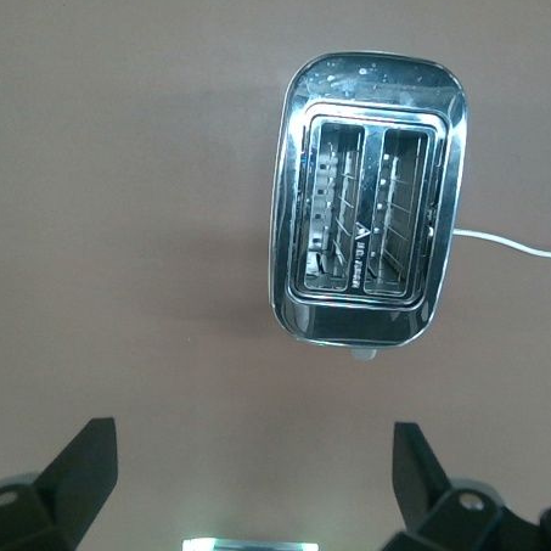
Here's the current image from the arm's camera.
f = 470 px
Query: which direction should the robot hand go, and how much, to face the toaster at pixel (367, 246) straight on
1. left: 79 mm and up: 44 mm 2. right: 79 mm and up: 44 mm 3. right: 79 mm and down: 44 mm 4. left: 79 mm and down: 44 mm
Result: 2. right: 79 mm and up: 44 mm
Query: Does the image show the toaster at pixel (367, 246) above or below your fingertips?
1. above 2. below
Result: 1. above
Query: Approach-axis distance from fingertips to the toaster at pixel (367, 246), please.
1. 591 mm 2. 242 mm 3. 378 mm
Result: 2. 242 mm
